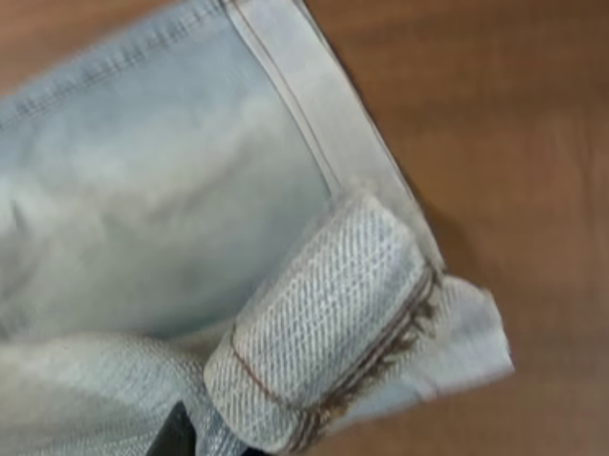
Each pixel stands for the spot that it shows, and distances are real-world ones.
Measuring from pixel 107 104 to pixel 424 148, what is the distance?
0.186 m

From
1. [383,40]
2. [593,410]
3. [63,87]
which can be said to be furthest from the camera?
[63,87]

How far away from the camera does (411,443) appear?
27.4 centimetres

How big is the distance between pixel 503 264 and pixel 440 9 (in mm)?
136

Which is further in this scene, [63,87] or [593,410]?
[63,87]

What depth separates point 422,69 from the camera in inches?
11.45

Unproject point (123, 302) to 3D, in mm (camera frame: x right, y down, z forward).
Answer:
(-106, 44, 300)

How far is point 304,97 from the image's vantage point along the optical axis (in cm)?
29.7

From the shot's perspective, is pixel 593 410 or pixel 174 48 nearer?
pixel 593 410

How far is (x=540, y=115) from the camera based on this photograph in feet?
0.923

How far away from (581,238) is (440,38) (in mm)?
121

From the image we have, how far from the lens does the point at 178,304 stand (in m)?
0.295

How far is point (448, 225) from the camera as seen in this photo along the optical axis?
28.2 centimetres

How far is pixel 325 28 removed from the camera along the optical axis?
300 millimetres

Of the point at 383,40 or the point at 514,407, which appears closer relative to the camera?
the point at 514,407

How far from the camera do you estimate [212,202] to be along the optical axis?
0.298 metres

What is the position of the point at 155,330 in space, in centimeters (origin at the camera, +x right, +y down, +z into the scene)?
(-8.6, 5.9, 29.6)

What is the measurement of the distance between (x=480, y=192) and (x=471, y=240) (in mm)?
24

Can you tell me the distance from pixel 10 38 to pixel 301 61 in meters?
0.196

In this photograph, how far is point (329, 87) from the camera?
296 mm

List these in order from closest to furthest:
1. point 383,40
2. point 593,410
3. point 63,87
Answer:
point 593,410, point 383,40, point 63,87

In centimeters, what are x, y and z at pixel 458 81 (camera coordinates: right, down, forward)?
(7.7, -7.5, 28.8)

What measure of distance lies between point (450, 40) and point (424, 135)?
0.052 meters
